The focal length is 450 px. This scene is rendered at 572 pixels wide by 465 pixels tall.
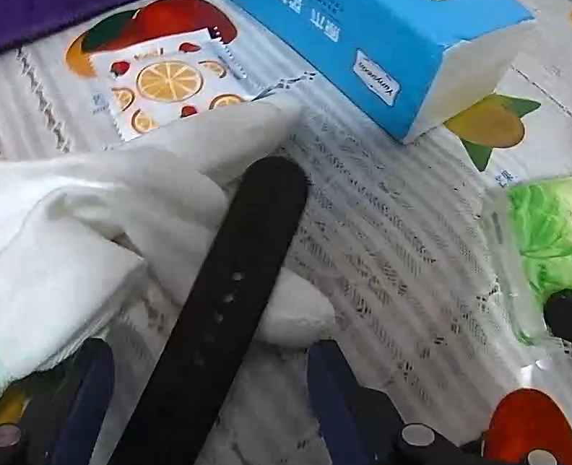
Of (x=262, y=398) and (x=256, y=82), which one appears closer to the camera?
(x=262, y=398)

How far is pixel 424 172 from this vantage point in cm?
17.2

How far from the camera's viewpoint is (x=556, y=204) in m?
0.146

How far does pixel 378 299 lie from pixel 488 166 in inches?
3.48

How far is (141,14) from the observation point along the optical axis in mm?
199

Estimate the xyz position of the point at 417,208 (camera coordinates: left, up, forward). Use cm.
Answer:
(-4.9, 0.9, 16.2)

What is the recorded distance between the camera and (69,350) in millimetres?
102

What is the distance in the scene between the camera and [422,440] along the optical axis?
0.249 feet

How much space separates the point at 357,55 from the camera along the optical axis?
16.6 centimetres

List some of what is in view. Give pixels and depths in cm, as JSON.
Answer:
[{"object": "black strap", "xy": [211, 350], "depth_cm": 11.2}]

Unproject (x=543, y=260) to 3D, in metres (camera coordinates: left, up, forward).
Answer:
(-0.092, -0.009, 0.138)

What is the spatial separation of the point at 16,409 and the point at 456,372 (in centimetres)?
13.3

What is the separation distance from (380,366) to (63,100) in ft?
0.518

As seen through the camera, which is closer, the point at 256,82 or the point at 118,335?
the point at 118,335

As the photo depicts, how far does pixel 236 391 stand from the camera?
119 millimetres

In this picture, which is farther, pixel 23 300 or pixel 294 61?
pixel 294 61

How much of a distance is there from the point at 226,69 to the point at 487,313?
14.5 cm

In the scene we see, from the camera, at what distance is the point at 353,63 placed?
17.1cm
